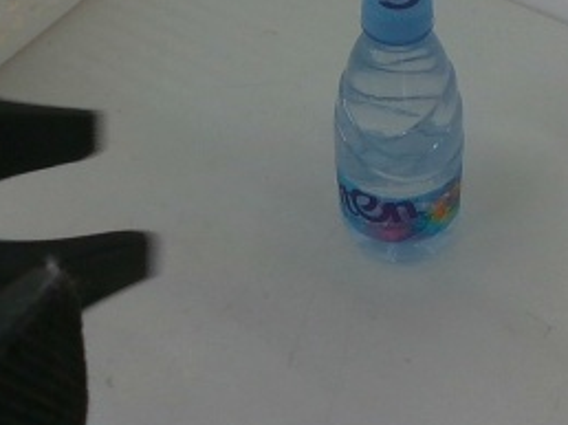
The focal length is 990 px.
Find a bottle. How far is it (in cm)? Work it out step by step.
Position in the image: (399, 124)
Endpoints: (335, 117), (463, 117)
Size in pixels = 463 - 335 = 128 px
Actual size ≈ 6.1 cm
Distance = focal length · actual size / size in pixels = 990 · 6.1 / 128 = 47.2 cm
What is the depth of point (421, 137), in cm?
46.3
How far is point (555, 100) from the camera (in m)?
0.611
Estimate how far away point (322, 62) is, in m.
0.643
